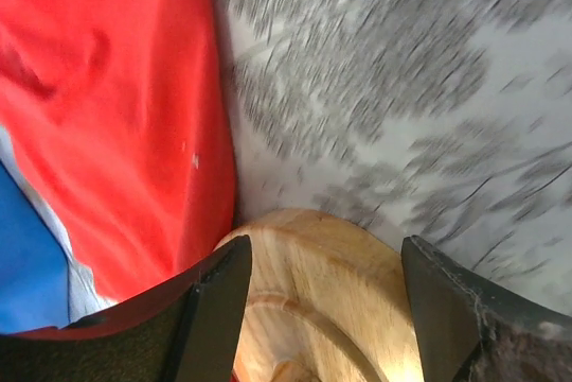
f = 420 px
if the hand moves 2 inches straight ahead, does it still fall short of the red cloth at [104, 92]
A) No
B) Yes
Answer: B) Yes
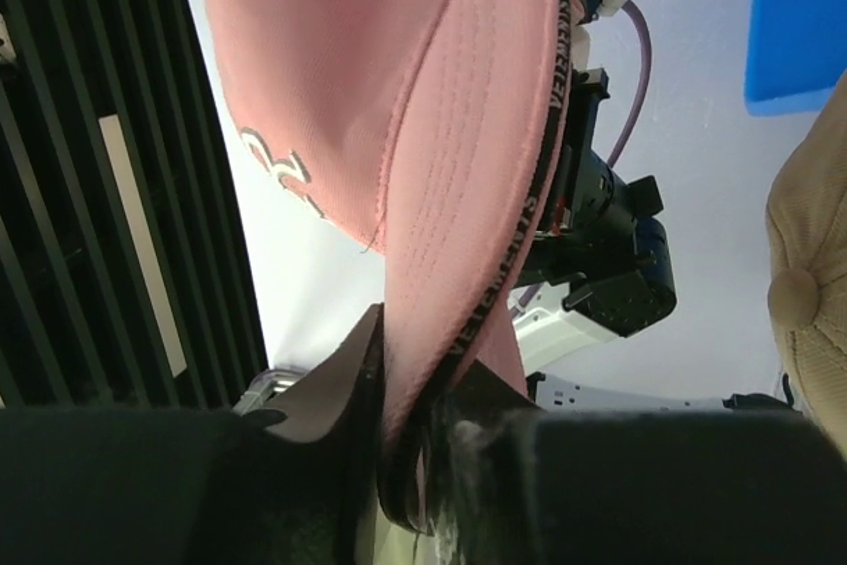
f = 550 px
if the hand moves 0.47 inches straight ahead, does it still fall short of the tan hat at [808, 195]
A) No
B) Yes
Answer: B) Yes
